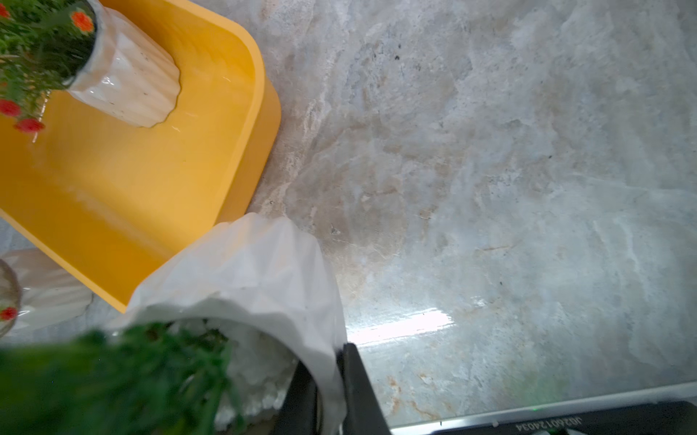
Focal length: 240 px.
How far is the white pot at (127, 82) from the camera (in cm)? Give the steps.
True size ≈ 8.9 cm
Edges: (103, 111), (141, 31)
Size in the image = √((141 − 103)² + (111 − 31)²) = 89 px
Depth = focal length × true size / size in the image = 240 × 8.9 / 89 = 24.0 cm
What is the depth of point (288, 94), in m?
0.282
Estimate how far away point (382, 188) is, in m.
0.258
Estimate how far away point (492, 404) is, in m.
0.232
